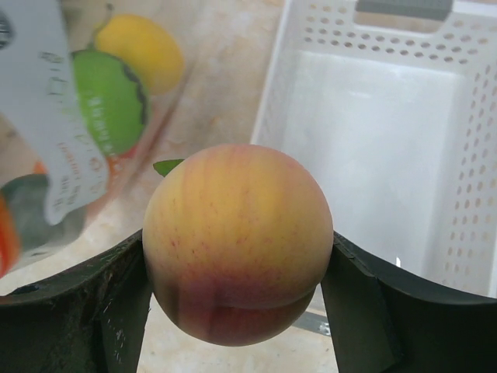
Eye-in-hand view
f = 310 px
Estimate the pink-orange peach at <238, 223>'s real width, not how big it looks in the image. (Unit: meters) About 0.066 m
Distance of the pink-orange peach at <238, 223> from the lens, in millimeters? About 92 mm
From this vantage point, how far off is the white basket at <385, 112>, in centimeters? About 33.5 cm
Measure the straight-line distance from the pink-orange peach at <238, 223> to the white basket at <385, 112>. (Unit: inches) About 11.9 in
